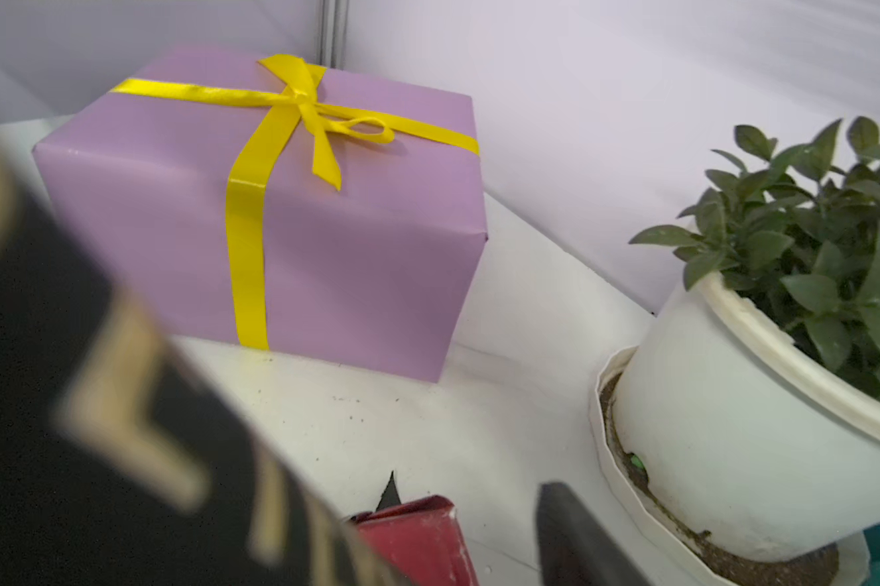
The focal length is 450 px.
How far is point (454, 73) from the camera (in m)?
0.554
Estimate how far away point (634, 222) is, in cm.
43.9
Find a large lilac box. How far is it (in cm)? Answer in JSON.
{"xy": [270, 226], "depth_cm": 23.9}
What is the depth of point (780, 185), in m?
0.218
